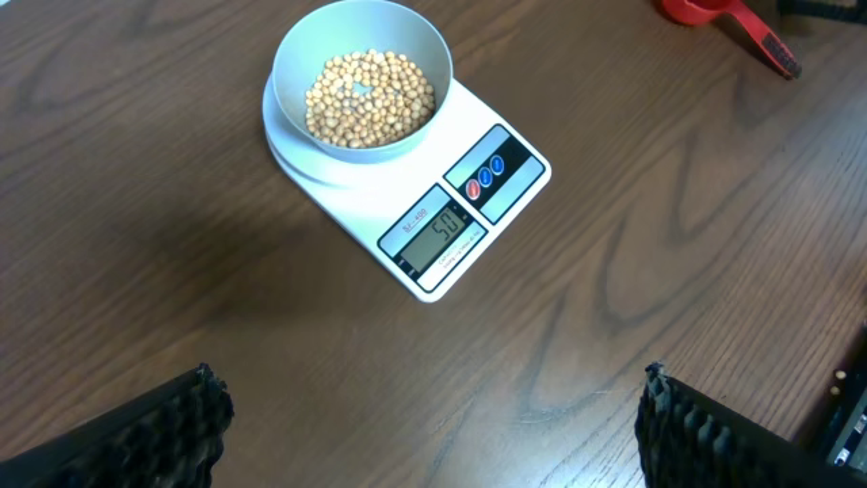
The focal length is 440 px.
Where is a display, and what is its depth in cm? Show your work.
Position in the image: (438, 235)
Edges: (410, 263), (457, 216)
Apparent span = √((457 - 410)² + (263 - 216)²) = 66 px
Actual span ≈ 5.1 cm
Distance from the camera = focal length × actual span / apparent span = 440 × 5.1 / 66 = 34.0 cm
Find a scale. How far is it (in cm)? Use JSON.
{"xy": [426, 205], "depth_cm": 33.8}
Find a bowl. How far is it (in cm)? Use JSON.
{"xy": [354, 26], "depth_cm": 32.6}
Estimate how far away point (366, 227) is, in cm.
32.8
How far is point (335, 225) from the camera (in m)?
0.351
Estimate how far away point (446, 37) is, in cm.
40.8
